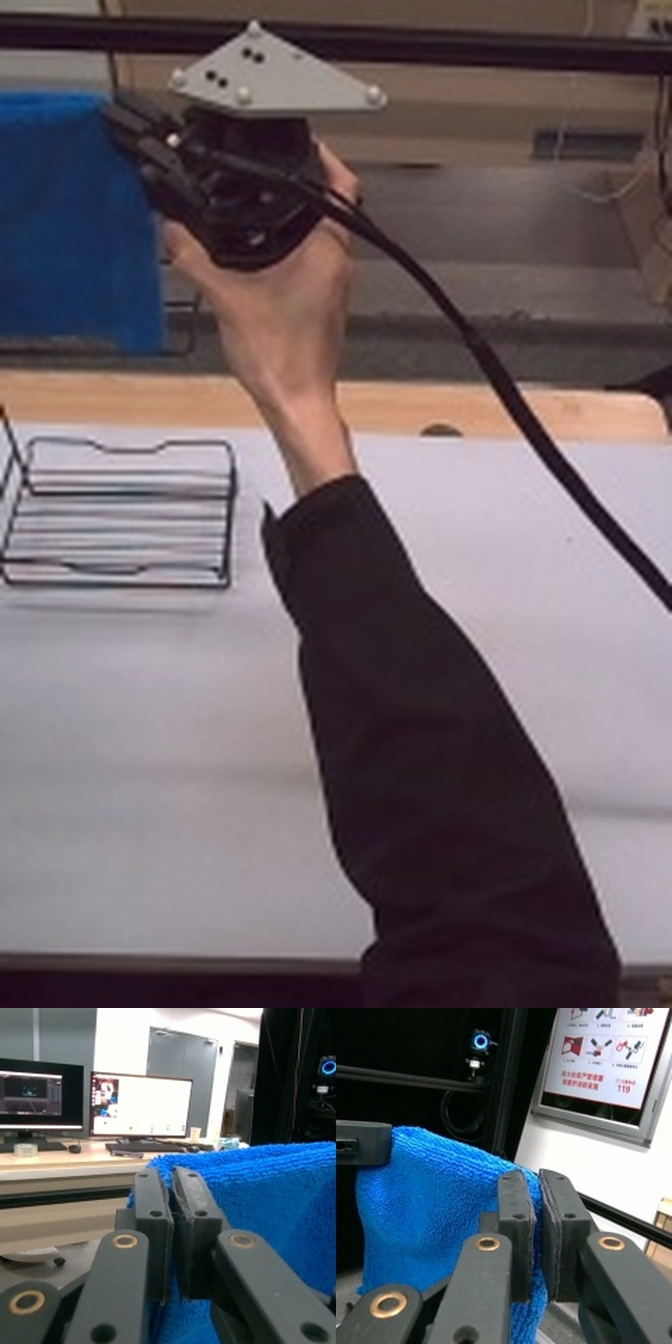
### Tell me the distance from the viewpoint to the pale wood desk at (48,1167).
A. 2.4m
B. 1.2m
B. 1.2m

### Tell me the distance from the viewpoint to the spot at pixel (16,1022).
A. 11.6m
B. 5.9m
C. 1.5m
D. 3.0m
C. 1.5m

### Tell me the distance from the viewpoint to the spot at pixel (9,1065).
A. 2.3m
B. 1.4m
B. 1.4m

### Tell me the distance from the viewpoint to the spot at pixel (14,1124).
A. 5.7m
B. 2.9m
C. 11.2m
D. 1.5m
D. 1.5m

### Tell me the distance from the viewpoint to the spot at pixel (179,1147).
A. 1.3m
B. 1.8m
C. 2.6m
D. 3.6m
B. 1.8m

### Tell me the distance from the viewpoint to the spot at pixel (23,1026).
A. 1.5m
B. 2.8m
A. 1.5m

